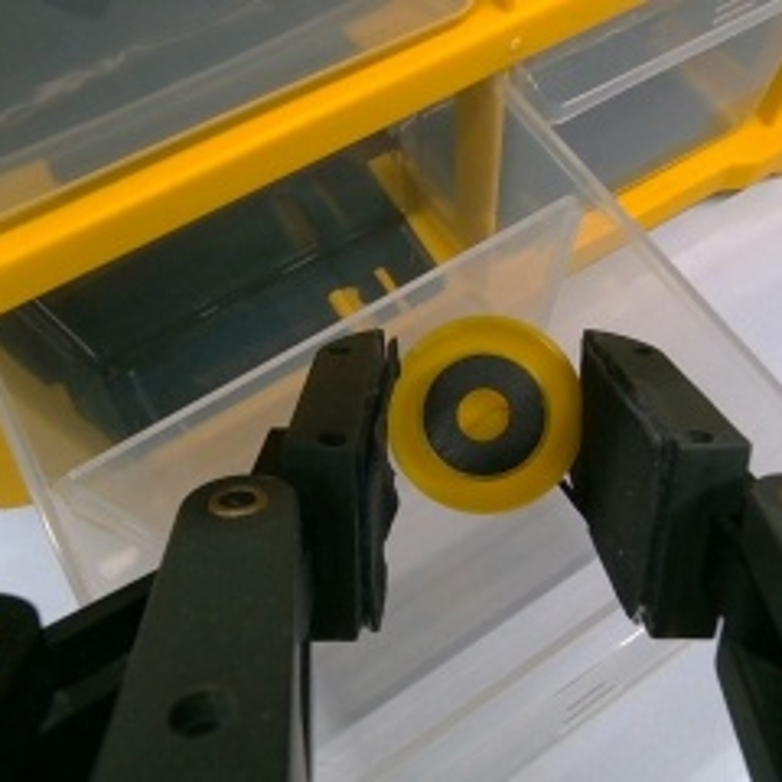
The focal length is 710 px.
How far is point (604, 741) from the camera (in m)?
0.19
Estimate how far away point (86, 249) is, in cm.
12.5
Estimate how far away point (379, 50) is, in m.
0.13
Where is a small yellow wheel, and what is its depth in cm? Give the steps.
Location: (487, 392)
Edge pixels: (389, 415), (578, 415)
Apparent size = 578 - 389 = 189 px
True size ≈ 2.5 cm
Distance from the camera = focal length · true size / apparent size = 710 · 2.5 / 189 = 9.4 cm
